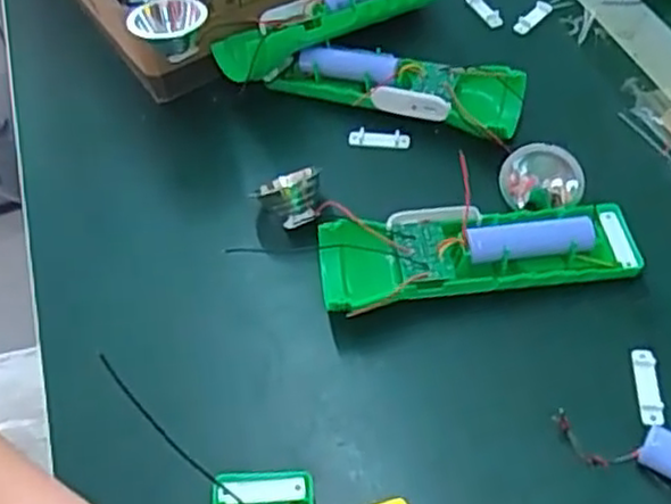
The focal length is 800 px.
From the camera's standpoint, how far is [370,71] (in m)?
0.498

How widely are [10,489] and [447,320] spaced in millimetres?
215

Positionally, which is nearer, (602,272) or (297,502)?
(297,502)

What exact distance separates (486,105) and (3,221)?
121.6 centimetres

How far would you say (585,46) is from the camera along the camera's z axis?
1.778 feet

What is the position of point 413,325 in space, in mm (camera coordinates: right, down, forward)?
(40, 37, 421)

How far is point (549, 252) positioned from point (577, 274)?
18 millimetres

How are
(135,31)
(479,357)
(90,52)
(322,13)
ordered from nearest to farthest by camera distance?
(479,357) < (135,31) < (322,13) < (90,52)

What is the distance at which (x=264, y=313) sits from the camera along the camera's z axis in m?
0.438

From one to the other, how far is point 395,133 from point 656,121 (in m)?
0.167

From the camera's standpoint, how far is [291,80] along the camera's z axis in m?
0.515

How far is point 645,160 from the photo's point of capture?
1.561ft

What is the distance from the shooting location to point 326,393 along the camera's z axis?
0.405 metres

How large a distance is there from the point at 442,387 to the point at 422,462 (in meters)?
0.036

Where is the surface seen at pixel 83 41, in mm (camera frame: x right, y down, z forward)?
(-199, -166, 619)

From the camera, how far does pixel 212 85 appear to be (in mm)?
525

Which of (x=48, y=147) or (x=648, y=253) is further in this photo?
(x=48, y=147)

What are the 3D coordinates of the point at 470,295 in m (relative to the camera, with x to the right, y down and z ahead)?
(0.070, 0.021, 0.423)

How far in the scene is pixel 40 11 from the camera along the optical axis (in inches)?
24.64

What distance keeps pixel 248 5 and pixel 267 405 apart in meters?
0.257

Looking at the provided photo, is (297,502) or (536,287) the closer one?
(297,502)

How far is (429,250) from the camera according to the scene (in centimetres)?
42.0

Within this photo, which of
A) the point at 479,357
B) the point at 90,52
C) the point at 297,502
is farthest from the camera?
the point at 90,52
